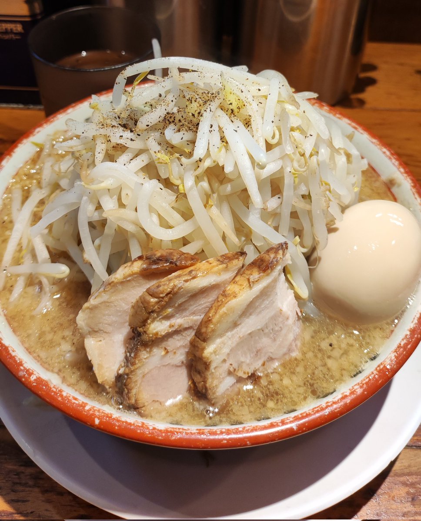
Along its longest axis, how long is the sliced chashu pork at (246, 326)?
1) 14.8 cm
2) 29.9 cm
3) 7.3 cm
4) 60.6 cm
3)
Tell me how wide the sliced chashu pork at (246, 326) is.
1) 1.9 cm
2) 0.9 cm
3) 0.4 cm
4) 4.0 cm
4)
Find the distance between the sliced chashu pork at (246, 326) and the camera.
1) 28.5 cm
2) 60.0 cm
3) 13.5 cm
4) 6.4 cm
1)
